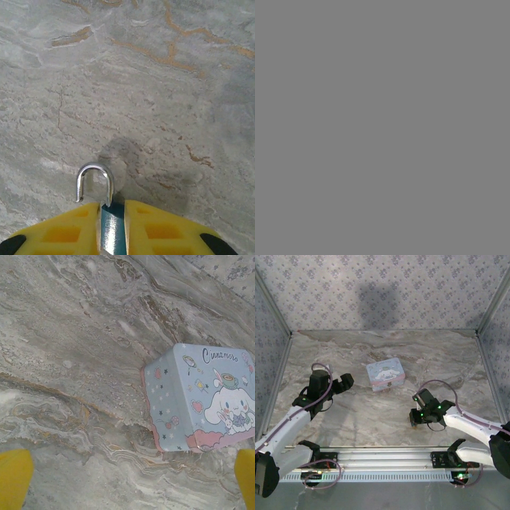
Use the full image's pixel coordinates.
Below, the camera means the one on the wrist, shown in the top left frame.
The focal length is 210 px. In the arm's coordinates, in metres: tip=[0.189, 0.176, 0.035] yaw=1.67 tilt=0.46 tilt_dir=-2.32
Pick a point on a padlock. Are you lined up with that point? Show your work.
Padlock: pixel (113, 231)
Going straight down, the gripper lands at: (126, 192)
Error right in the image ≈ -0.005 m
Error up in the image ≈ -0.018 m
Image right, in the arm's axes = (cos(yaw), sin(yaw)) = (cos(1.67), sin(1.67)) = (-0.099, 0.995)
Image up, in the arm's axes = (-sin(yaw), cos(yaw)) = (-0.995, -0.099)
Move = error right × image right + error up × image up = -0.005 × (-0.099, 0.995) + (-0.018) × (-0.995, -0.099) = (0.018, -0.003) m
New position = tip + move = (0.189, 0.176) + (0.018, -0.003) = (0.207, 0.173) m
Length of the move = √(0.018² + (-0.003)²) = 0.018 m
Lined up (within 0.02 m)? 0.018 < 0.02, so yes
